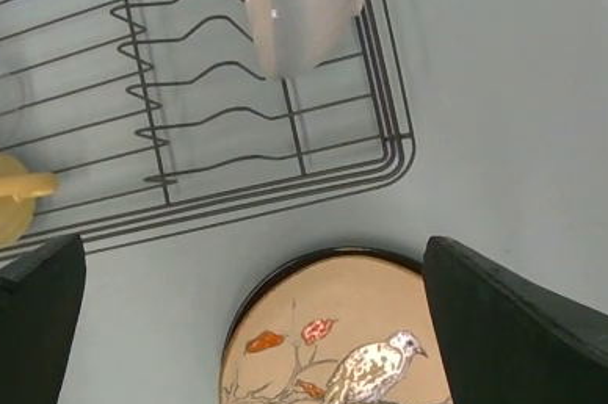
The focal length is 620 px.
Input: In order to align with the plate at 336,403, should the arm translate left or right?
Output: right
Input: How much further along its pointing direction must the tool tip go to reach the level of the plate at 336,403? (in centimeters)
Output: 7.1
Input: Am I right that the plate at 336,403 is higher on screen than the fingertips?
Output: no
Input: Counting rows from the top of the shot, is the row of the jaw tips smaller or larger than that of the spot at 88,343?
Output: smaller
